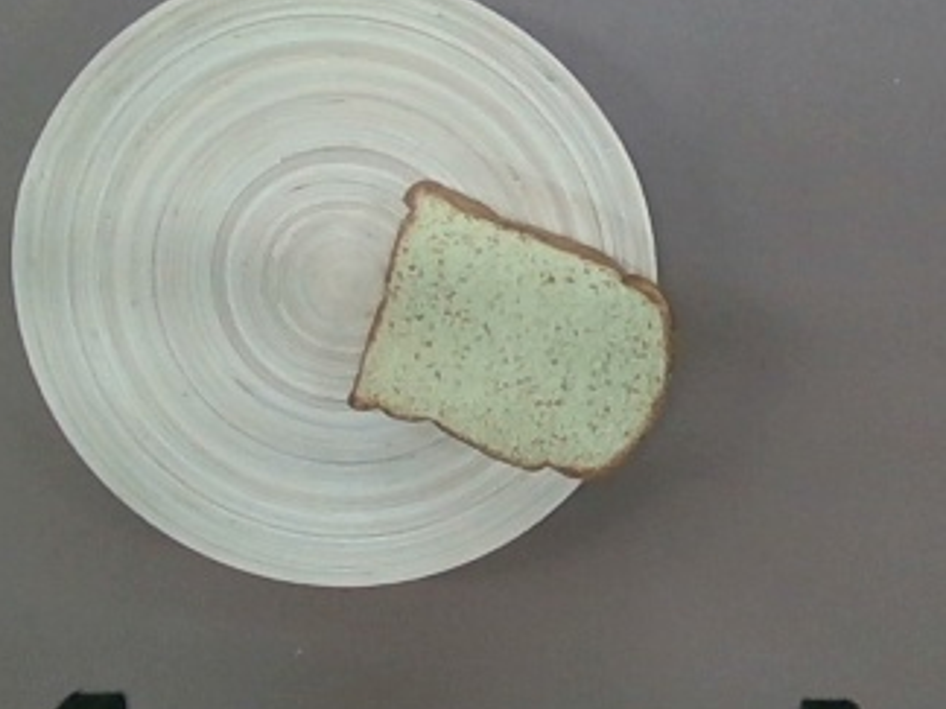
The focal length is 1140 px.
Would you mind estimating how wide the bread is? Give it in centimeters. -> About 13.8 cm across.
What's the z-distance of the bread from the camera? Give it in centimeters. -> That's 53.0 cm.
